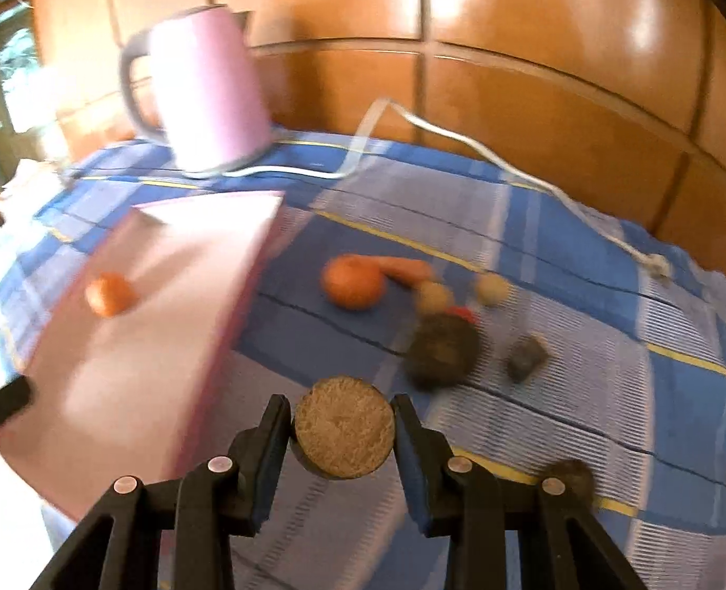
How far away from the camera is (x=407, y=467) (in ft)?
0.275

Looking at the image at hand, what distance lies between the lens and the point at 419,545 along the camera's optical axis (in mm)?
123

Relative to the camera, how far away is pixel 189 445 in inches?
5.53

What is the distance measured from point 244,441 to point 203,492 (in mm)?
26

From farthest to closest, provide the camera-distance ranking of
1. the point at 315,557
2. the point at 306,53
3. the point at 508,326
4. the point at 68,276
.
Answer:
the point at 306,53 > the point at 68,276 > the point at 508,326 > the point at 315,557

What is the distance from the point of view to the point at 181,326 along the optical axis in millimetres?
208

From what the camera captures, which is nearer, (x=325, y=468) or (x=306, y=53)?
(x=325, y=468)

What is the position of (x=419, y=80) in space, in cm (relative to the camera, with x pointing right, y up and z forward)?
(8.2, 29.5, 36.8)

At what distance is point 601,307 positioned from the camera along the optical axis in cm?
23.3

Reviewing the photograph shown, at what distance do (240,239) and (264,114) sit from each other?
0.223 m

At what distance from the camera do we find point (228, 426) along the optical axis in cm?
16.3

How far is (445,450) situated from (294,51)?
54.6cm

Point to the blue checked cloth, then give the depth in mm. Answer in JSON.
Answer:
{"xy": [582, 370], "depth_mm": 194}

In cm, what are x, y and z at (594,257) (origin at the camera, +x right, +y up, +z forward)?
(23.0, 4.1, 25.9)

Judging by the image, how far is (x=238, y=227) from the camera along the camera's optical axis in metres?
0.286

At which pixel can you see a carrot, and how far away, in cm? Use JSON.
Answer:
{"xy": [406, 268], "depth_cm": 23.6}

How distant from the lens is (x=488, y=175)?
1.160ft

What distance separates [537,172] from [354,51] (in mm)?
306

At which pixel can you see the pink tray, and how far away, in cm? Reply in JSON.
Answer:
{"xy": [145, 338], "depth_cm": 19.9}

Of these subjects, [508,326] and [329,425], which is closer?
[329,425]
